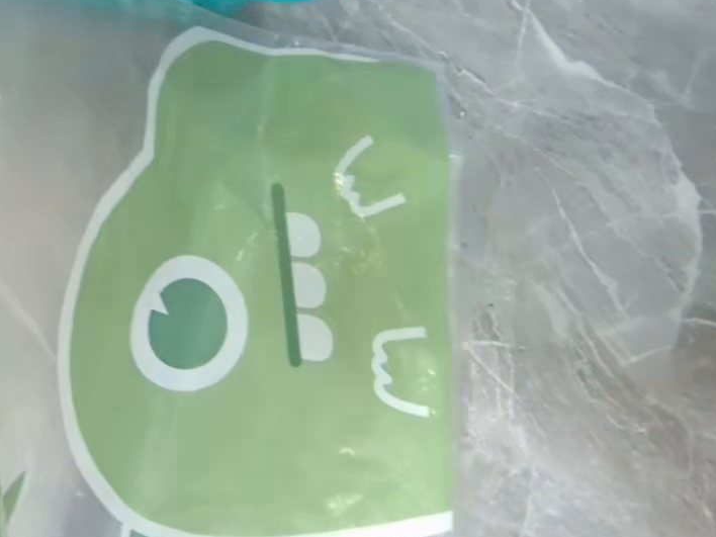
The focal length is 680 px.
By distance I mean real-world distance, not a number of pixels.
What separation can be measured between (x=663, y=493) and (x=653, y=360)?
0.144ft

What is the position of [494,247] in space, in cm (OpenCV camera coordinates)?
(4.7, -0.9, 28.5)

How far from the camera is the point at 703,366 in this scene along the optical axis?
0.304 metres

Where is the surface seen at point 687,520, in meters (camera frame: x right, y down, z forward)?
(0.110, 0.083, 0.295)

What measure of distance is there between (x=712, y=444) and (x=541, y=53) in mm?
149

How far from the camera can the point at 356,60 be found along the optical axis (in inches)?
10.94

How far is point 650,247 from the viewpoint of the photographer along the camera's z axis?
0.303 m

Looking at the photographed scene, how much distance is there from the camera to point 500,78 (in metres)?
0.294

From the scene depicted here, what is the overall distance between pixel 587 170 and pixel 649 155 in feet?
0.086

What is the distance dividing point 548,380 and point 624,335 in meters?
0.034

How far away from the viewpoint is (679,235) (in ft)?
1.008

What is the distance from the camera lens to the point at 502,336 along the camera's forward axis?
28.2 centimetres

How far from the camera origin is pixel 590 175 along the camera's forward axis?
11.80 inches

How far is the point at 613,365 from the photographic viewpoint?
29.3cm

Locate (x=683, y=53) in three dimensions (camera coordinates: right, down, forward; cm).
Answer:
(12.3, -8.2, 31.8)

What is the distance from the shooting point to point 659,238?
305mm
